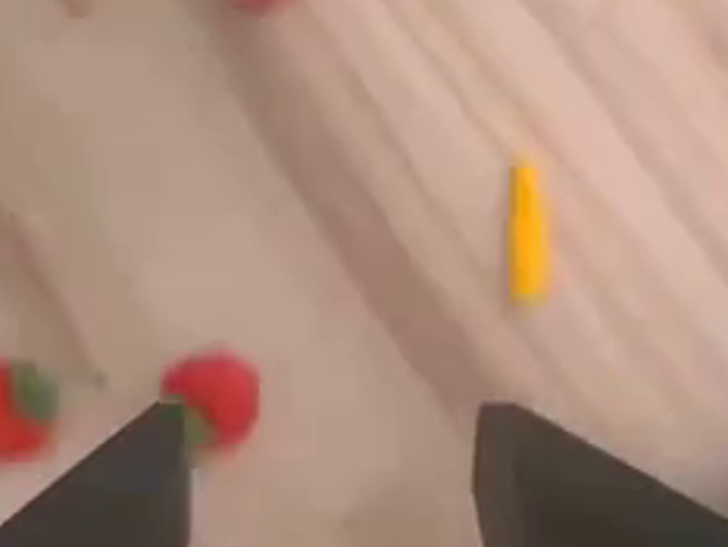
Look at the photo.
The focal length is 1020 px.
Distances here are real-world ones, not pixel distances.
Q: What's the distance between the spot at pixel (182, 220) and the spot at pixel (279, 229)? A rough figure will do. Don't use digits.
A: Four centimetres.
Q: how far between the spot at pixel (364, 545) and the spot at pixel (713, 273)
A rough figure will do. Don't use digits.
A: Twenty centimetres.
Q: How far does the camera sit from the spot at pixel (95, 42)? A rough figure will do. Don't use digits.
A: Forty-four centimetres.
